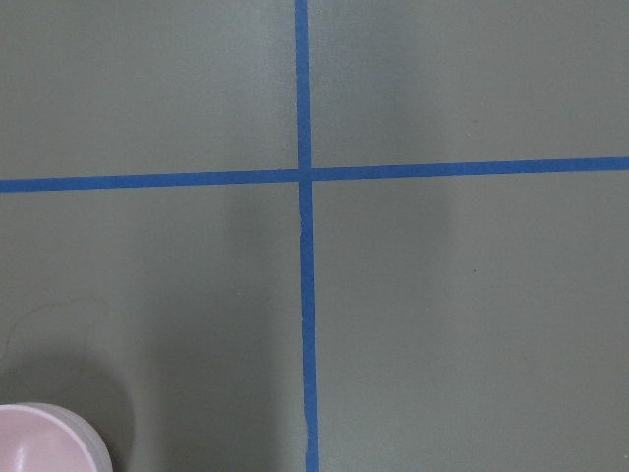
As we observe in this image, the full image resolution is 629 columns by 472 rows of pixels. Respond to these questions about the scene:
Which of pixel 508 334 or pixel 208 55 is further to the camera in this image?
pixel 208 55

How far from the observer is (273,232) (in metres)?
0.347

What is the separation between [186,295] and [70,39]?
0.740 feet

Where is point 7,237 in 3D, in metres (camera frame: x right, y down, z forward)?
(-0.237, 0.002, 0.349)

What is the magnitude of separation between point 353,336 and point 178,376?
134 millimetres

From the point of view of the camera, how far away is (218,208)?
1.145 ft

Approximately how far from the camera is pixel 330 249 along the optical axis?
13.59 inches

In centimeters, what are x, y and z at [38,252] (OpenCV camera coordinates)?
(-21.2, 1.4, 34.8)

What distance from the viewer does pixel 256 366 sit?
0.338 m

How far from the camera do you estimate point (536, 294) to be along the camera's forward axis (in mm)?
340

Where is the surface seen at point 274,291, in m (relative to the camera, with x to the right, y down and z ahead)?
(-0.030, 0.043, 0.343)

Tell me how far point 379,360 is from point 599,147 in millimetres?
235

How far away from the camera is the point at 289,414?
0.335 m

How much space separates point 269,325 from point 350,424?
93 millimetres

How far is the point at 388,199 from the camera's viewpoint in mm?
348

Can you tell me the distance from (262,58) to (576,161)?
0.841 ft

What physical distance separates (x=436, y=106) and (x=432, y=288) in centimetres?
14.1

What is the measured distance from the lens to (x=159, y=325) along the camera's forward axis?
34.2cm

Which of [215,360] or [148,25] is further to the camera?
[148,25]

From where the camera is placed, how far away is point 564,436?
0.331 metres
